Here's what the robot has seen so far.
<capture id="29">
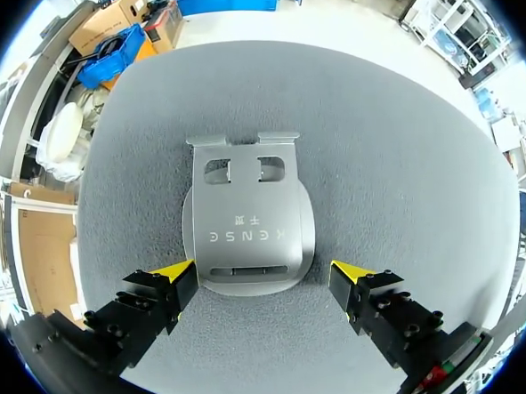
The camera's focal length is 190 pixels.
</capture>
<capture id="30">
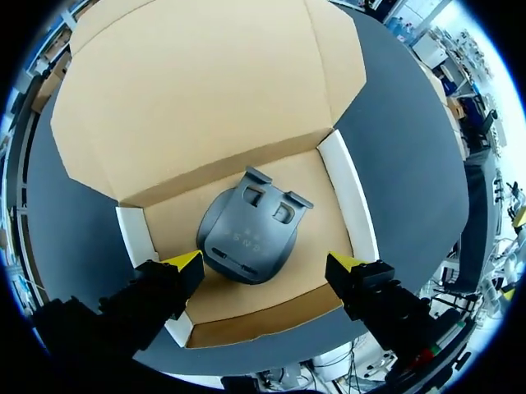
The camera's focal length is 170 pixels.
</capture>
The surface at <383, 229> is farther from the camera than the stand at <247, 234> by 1.4 inches.
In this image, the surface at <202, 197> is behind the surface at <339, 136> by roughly 0.9 inches.
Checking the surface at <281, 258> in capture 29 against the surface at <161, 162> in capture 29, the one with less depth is the surface at <281, 258> in capture 29.
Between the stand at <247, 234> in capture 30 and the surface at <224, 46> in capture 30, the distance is 5.3 inches.
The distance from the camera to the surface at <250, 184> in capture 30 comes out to 5.3 inches.
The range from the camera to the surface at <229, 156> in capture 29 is 4.0 inches.
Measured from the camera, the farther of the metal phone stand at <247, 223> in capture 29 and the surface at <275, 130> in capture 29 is the surface at <275, 130> in capture 29.
